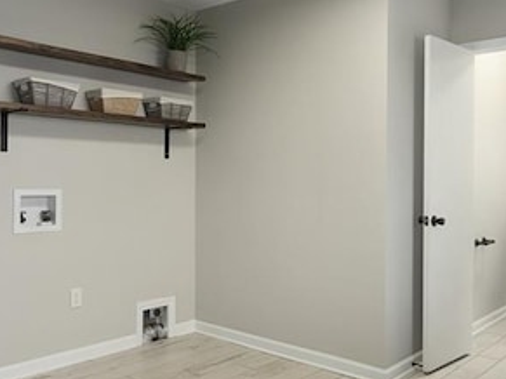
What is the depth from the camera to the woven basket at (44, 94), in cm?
326.2
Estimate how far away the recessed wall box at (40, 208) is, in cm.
339.3
